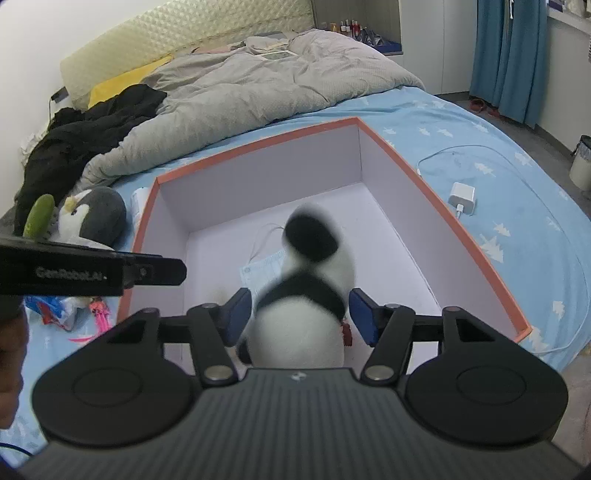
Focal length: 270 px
The range from the camera to the spot at 156,201 is 13 in.
The range offset of the spot at 218,126 beyond the spot at 372,316 is 18 in.
Judging by eye, the spot at 105,219 is 15 in from the camera.
